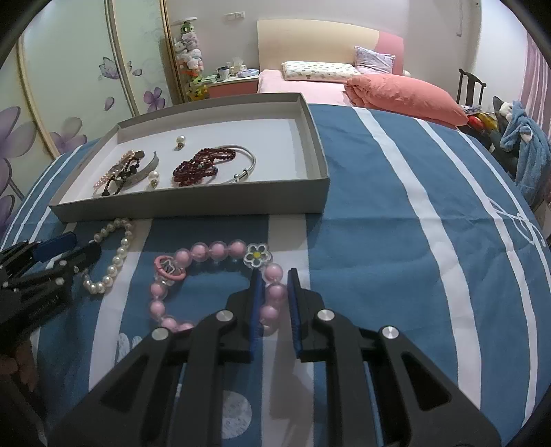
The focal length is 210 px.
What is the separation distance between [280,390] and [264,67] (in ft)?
7.308

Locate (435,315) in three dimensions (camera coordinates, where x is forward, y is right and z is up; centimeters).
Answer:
(10.4, 11.0, -6.3)

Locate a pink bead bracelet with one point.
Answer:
[214,251]

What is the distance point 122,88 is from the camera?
96.3cm

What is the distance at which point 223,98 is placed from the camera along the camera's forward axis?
0.271 meters

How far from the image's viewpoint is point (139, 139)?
0.281 m

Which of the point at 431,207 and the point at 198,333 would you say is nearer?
the point at 198,333

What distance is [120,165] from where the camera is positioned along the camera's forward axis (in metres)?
0.209

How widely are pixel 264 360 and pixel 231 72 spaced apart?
214.7 centimetres

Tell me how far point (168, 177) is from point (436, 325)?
0.274 metres

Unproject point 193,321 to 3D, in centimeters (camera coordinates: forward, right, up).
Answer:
(11.5, -5.0, -6.0)

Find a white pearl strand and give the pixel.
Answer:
(116,257)

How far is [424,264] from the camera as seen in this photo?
129 millimetres

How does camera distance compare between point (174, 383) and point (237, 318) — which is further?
point (237, 318)

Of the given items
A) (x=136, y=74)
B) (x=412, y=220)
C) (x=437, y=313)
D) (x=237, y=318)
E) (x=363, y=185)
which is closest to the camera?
(x=237, y=318)

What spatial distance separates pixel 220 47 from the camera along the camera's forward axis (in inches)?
58.26

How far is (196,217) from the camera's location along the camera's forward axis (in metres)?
0.166

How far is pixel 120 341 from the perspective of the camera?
0.331 feet

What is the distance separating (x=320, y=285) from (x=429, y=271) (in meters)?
0.088

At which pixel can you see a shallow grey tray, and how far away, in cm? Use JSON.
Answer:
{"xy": [193, 206], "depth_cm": 15.3}
